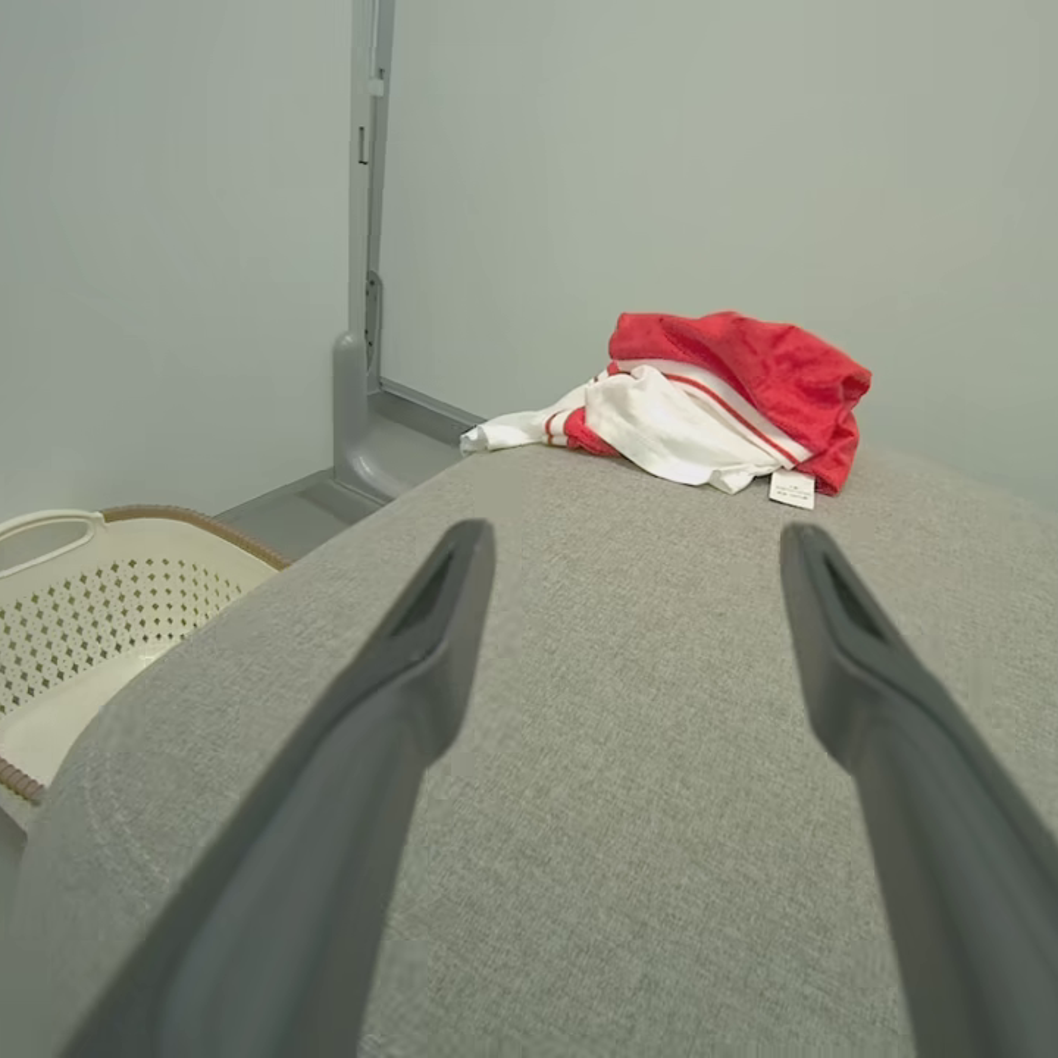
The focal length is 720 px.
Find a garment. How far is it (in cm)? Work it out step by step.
Position in the image: (726, 397)
Edge pixels: (656, 474), (680, 316)
Size in pixels = √((680 − 656)² + (474 − 316)²) = 160 px
Real size ≈ 10.0 cm
Distance = focal length × real size / size in pixels = 720 × 10.0 / 160 = 45.0 cm
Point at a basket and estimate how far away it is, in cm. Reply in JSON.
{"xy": [59, 619], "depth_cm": 60.3}
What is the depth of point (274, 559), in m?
0.62
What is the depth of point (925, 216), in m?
0.73
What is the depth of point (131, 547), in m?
0.63
